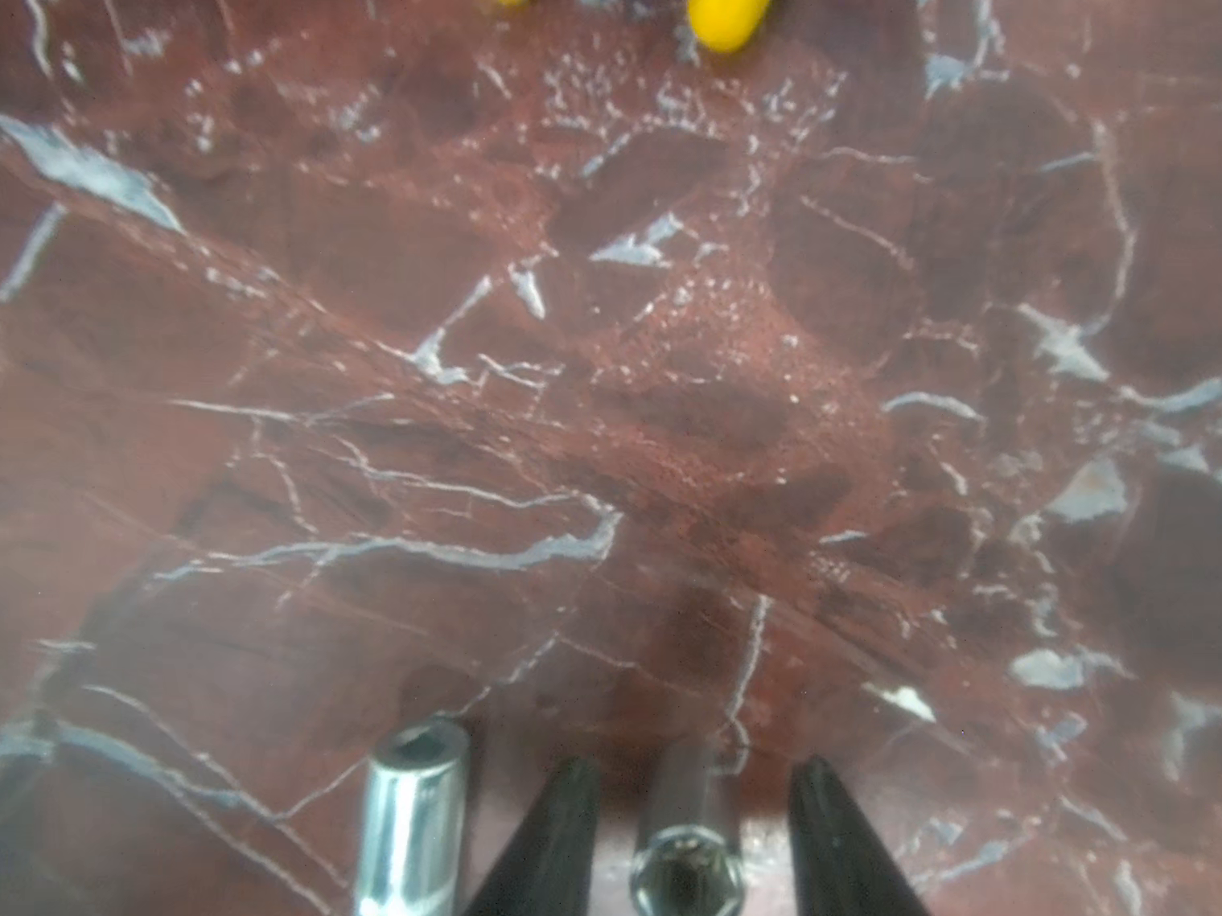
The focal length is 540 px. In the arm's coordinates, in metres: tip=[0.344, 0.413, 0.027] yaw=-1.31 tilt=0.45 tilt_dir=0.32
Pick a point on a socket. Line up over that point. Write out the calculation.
Socket: at (689, 874)
Going straight down, the gripper lands at: (692, 784)
Error right in the picture ≈ 0.000 m
Error up in the picture ≈ -0.006 m
Picture right, in the arm's axes = (cos(yaw), sin(yaw)) = (cos(-1.31), sin(-1.31)) = (0.258, -0.966)
Picture up, in the arm's axes = (-sin(yaw), cos(yaw)) = (0.966, 0.258)
Move = error right · picture right + error up · picture up = 0.000 · (0.258, -0.966) + (-0.006) · (0.966, 0.258) = (-0.006, -0.002) m
New position = tip + move = (0.344, 0.413) + (-0.006, -0.002) = (0.338, 0.411) m
Length of the move = √((-0.006)² + (-0.002)²) = 0.006 m
Lined up already (within 0.02 m)? 0.006 < 0.02, so yes
